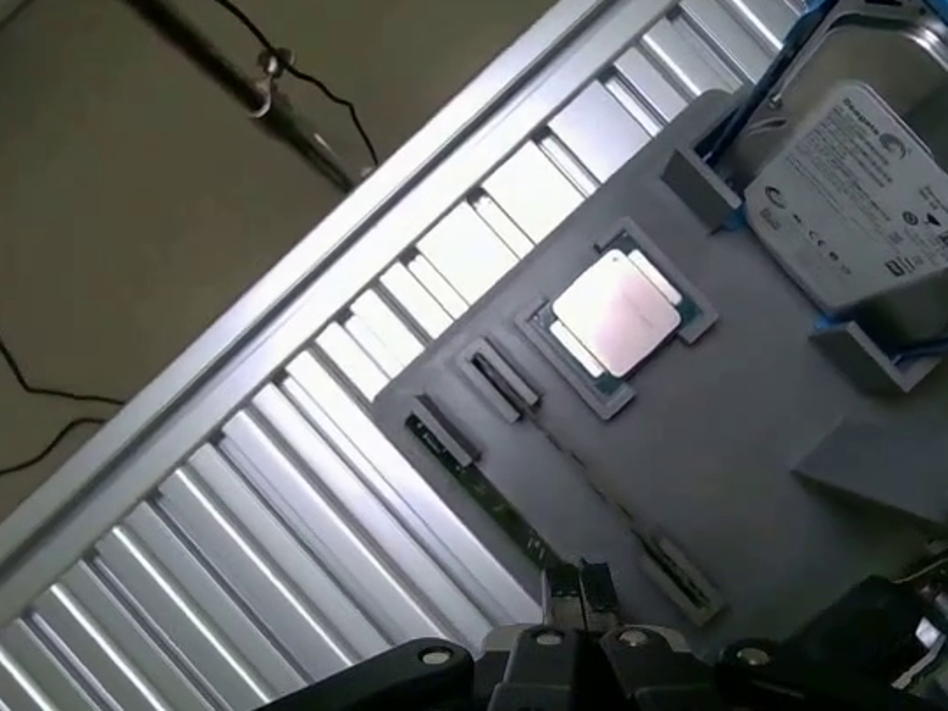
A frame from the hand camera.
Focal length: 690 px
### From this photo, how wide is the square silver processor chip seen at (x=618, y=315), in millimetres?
That'd be about 42 millimetres.

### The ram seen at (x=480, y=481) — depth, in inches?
I'd say 11.4 inches.

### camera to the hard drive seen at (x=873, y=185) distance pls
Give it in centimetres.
Its depth is about 19.9 centimetres.

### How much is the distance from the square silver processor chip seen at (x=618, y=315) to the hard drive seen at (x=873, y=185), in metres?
Straight line: 0.107 metres.

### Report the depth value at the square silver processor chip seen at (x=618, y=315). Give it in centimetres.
It's about 28.1 centimetres away.

